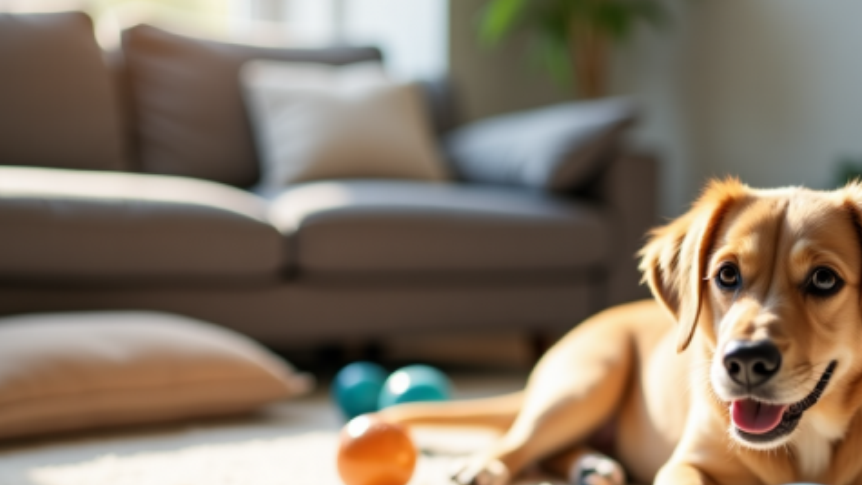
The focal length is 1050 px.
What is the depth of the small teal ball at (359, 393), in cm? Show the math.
Endpoints: (350, 362), (350, 419)
True span ≈ 14.8 cm
Span in the image = 419 - 362 = 57 px
Depth = focal length * true span / span in the image = 1050 * 14.8 / 57 = 272.6 cm
